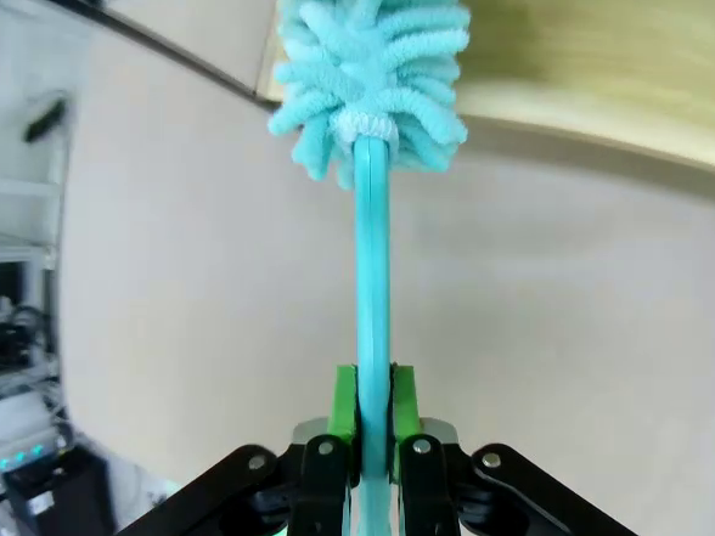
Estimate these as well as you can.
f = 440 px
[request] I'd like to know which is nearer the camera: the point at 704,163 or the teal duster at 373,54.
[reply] The teal duster at 373,54
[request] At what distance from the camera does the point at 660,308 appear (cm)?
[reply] 30.7 centimetres
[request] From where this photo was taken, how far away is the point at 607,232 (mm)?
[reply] 319 millimetres
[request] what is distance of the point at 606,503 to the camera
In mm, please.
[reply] 323 millimetres
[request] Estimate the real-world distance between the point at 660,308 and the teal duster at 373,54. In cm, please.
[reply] 32.4 centimetres
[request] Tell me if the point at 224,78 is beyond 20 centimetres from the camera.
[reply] Yes
